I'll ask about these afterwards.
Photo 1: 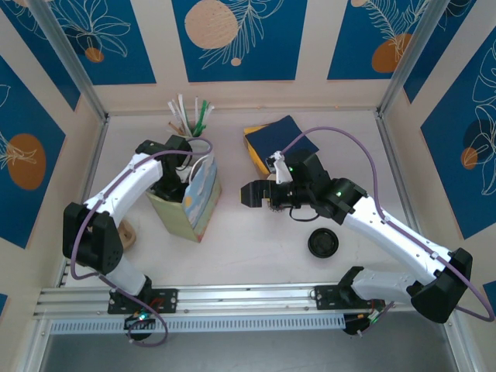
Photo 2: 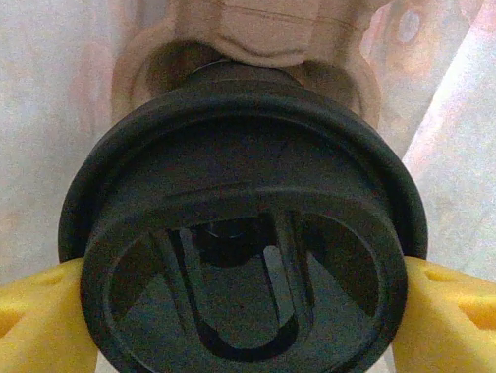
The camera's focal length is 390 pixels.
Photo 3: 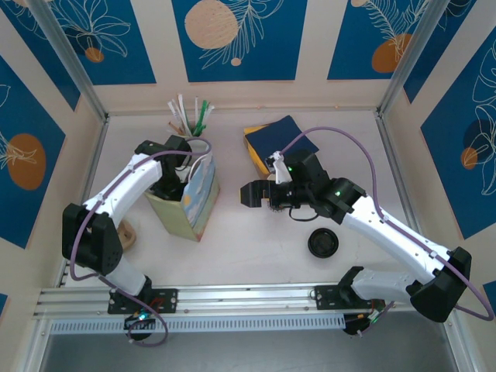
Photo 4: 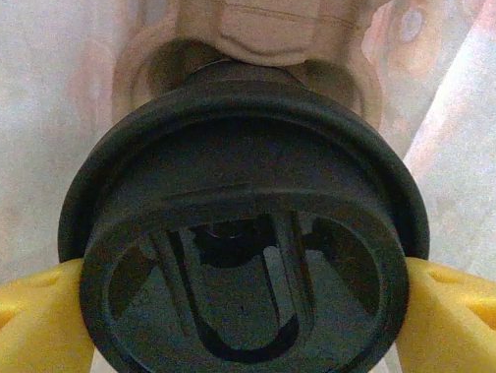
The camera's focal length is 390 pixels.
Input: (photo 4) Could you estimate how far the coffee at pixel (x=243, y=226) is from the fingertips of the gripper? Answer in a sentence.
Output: The straight-line distance between the gripper tips and the coffee at pixel (x=243, y=226) is 0.9 inches.
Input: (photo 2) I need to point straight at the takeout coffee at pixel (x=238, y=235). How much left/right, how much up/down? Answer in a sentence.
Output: To face the takeout coffee at pixel (x=238, y=235) head-on, the hand should translate 0.1 inches to the left and 0.7 inches up.
